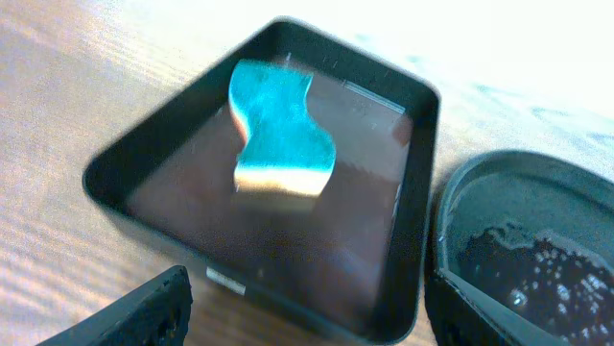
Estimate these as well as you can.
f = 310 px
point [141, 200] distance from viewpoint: 19.4 centimetres.
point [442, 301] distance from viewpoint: 8.6 centimetres.
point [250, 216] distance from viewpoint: 21.0 centimetres.
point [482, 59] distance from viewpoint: 51.7 centimetres.
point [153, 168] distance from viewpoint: 21.1 centimetres.
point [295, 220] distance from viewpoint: 21.8 centimetres.
